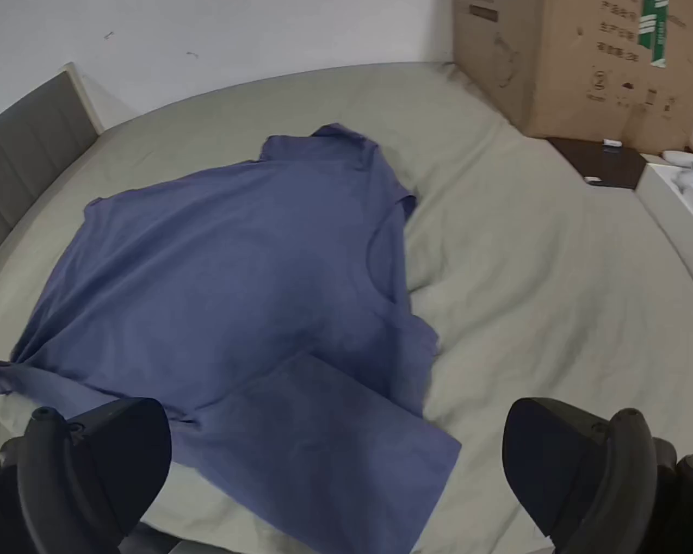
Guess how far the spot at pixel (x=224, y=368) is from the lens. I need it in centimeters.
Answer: Maybe 27.5 centimeters.
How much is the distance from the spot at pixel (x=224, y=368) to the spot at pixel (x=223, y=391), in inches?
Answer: About 0.9 inches.
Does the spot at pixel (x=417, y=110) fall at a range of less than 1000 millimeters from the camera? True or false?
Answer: True.
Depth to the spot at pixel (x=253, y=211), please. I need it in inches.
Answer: About 16.1 inches.
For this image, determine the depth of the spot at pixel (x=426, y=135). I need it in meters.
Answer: The depth is 0.505 meters.
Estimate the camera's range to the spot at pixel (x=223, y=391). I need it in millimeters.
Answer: Maybe 260 millimeters.
